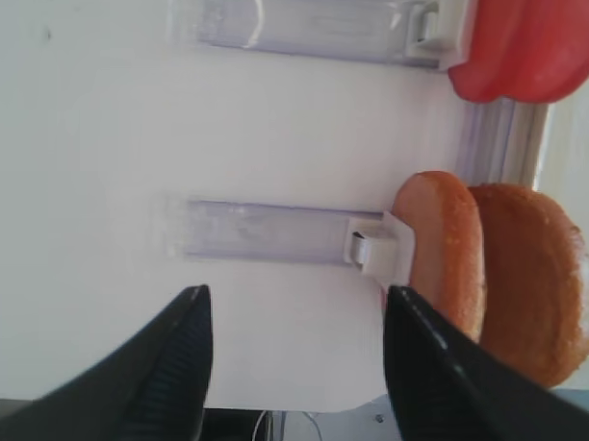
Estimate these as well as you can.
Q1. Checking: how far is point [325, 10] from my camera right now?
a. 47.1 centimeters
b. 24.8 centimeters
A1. b

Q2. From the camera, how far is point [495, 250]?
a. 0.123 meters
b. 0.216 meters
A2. b

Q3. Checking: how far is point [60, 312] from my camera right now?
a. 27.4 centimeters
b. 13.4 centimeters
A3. a

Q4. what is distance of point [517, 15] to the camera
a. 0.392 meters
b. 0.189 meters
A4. b

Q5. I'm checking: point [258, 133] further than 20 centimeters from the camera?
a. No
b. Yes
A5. b

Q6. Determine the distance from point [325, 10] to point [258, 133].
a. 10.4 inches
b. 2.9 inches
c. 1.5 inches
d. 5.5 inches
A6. b

